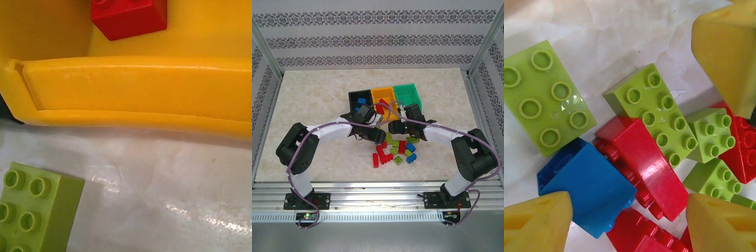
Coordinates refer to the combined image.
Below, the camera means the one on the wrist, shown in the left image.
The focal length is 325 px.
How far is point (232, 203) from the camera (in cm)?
13.8
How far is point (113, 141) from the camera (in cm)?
16.2
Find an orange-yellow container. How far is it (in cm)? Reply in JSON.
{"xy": [152, 91], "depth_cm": 11.4}
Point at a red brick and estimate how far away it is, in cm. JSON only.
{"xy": [128, 1], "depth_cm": 14.6}
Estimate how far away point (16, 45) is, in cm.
12.8
